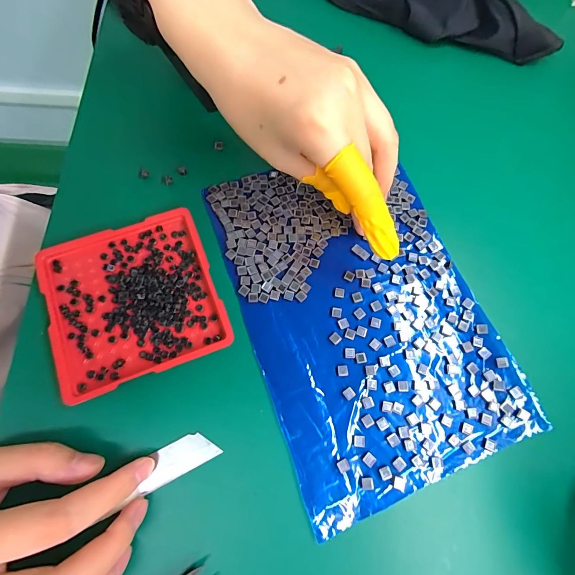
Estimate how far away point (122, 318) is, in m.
0.206
